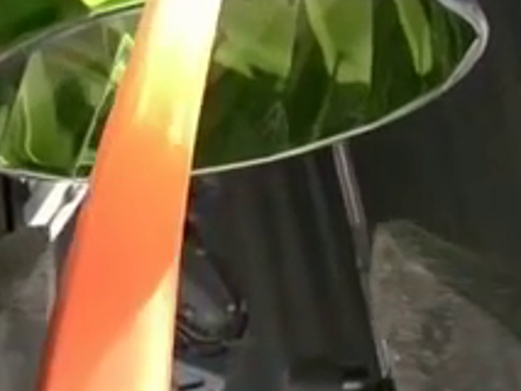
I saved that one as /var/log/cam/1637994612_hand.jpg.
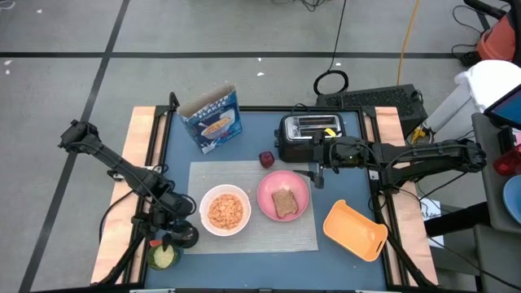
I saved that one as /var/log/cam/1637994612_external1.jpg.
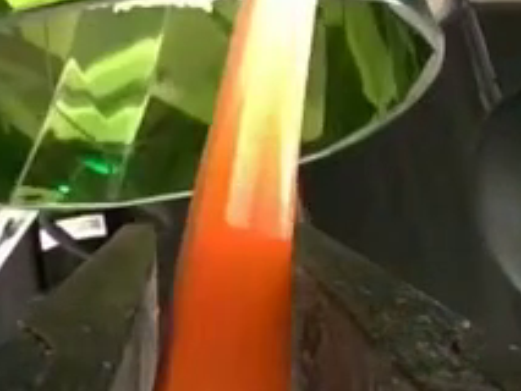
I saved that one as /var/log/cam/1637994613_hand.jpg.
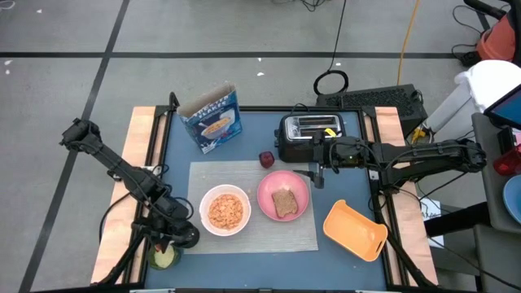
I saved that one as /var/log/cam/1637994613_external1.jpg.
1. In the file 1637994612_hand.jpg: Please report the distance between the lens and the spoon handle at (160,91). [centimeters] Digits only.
9.0
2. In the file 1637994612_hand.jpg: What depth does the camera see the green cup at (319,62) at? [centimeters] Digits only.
17.3
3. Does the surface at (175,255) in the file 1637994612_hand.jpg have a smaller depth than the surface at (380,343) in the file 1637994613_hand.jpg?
no
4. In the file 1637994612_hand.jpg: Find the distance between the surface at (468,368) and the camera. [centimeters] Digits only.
8.5
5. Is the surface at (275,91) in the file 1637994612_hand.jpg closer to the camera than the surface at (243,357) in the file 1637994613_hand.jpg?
no
